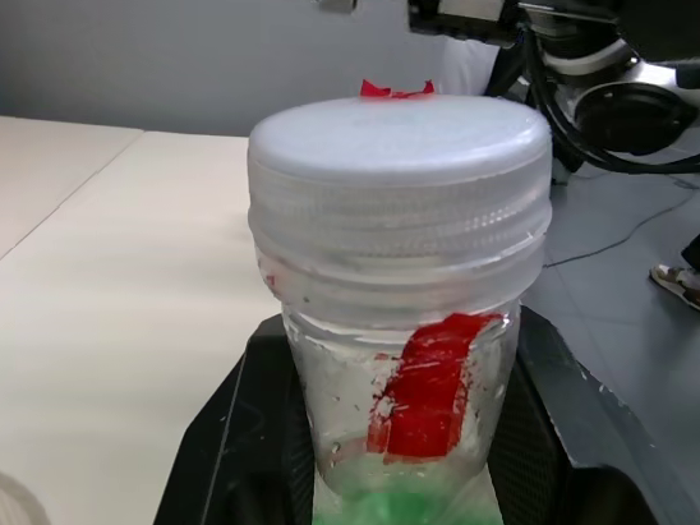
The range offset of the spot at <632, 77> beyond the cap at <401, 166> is 22.6 cm.
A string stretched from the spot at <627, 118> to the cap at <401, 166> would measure 29.2 cm.
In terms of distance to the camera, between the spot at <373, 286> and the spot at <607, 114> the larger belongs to the spot at <607, 114>.
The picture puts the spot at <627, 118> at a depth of 28.9 cm.
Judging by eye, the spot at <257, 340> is 7.2 cm from the camera.
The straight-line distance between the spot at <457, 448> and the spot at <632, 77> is 28.4 cm.
